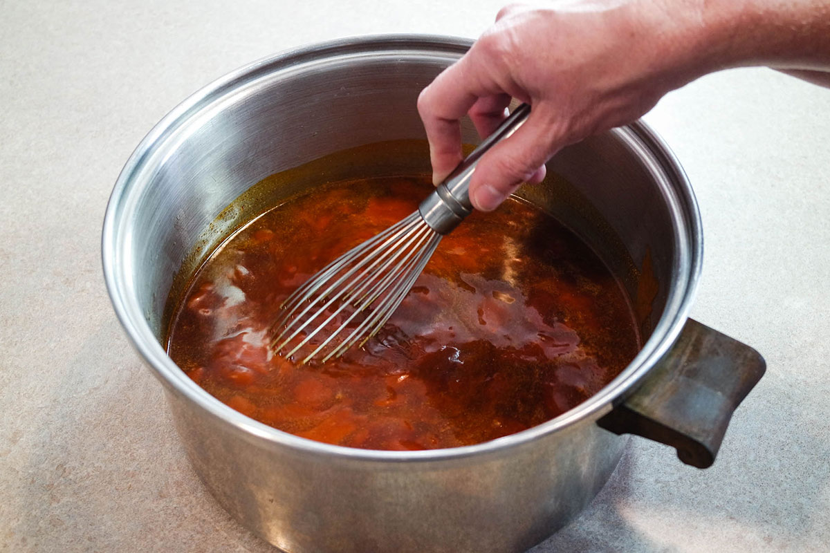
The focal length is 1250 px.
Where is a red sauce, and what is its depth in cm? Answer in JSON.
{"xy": [436, 343], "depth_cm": 60.3}
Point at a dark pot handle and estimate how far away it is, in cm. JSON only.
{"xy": [689, 394], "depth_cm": 49.8}
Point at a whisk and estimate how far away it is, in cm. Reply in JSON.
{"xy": [377, 268], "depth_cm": 62.4}
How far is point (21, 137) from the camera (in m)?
0.742
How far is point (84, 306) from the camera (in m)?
0.655
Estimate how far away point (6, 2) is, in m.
0.844
